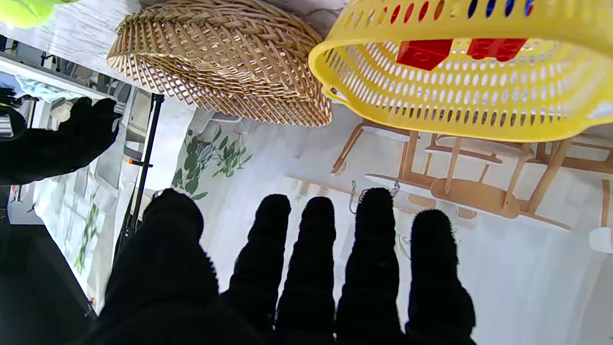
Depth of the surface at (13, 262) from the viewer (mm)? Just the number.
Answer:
3605
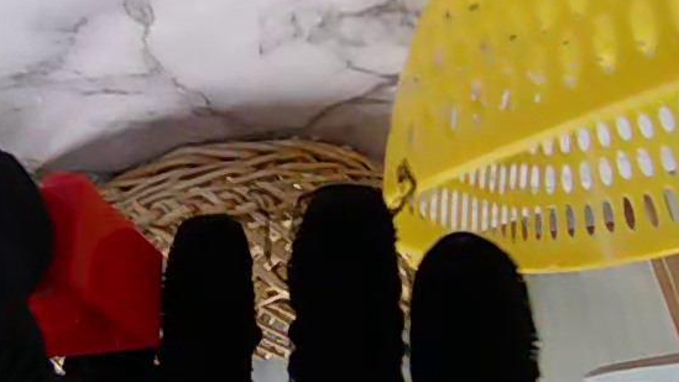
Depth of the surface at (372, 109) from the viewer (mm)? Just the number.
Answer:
287
